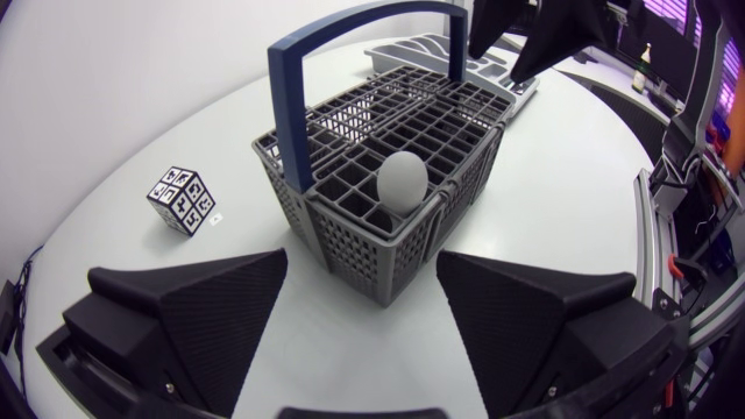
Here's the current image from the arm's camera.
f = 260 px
What gripper opening do I need for the white spoon? Use a full sentence.
Answer: Width-wise, the white spoon comes in at 1.1 inches.
Of the white spoon and the cube, which has the smaller depth? Use a full sentence.
Answer: Out of the white spoon and the cube, closest to the camera is the white spoon.
